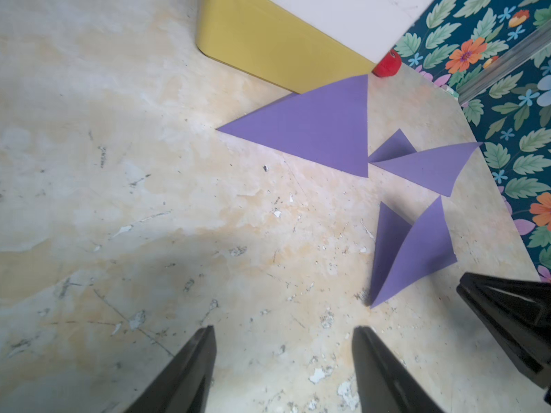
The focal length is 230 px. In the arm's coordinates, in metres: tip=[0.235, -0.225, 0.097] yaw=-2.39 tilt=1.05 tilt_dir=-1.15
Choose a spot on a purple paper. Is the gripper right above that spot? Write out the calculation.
Purple paper: at (413, 250)
Going straight down, the gripper lands at: (227, 338)
Error right in the picture ≈ 0.193 m
Error up in the picture ≈ 0.082 m
Picture right, in the arm's axes = (cos(yaw), sin(yaw)) = (cos(-2.39), sin(-2.39)) = (-0.731, -0.683)
Picture up, in the arm's axes = (-sin(yaw), cos(yaw)) = (0.683, -0.731)
Move = error right × picture right + error up × picture up = 0.193 × (-0.731, -0.683) + 0.082 × (0.683, -0.731) = (-0.085, -0.192) m
Goal = tip + move = (0.235, -0.225) + (-0.085, -0.192) = (0.150, -0.417) m
Distance to move = √((-0.085)² + (-0.192)²) = 0.210 m
Lined up (within 0.02 m)? 0.210 ≥ 0.02, so no
